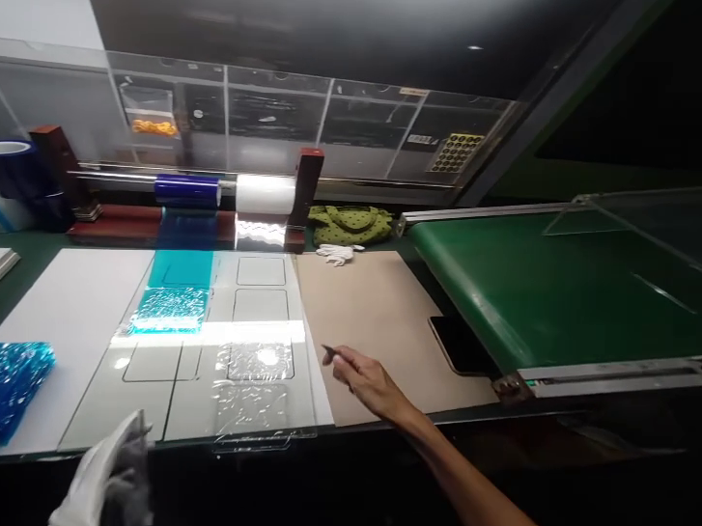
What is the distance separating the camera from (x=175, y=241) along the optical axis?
637 mm

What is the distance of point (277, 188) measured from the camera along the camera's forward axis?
0.638m

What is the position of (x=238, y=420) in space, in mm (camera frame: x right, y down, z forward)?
(-172, 315, 465)

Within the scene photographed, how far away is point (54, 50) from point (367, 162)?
2.314ft

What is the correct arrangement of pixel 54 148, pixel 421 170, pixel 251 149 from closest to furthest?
1. pixel 54 148
2. pixel 251 149
3. pixel 421 170

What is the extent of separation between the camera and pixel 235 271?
691 mm

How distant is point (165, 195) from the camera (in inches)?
22.63

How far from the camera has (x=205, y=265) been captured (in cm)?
63.3

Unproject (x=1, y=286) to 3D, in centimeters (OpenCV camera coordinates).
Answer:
(-70.7, 7.0, 50.3)

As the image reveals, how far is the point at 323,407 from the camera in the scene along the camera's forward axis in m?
0.524

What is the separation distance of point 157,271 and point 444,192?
826mm

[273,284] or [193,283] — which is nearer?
[193,283]

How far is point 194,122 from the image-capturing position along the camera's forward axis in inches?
22.75

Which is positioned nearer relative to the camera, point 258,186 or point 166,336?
point 166,336

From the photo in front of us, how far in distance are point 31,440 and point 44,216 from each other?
624 mm

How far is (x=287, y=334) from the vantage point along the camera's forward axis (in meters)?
0.602

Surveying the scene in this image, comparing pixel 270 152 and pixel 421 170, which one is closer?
pixel 270 152

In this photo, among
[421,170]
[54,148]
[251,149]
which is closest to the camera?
[54,148]

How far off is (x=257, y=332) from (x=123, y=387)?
0.778ft

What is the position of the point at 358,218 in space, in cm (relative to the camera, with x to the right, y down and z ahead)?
(2.0, -17.6, 89.4)

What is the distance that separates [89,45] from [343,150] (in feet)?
1.885

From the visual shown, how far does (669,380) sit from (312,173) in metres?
0.680

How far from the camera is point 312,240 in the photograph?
0.832 m
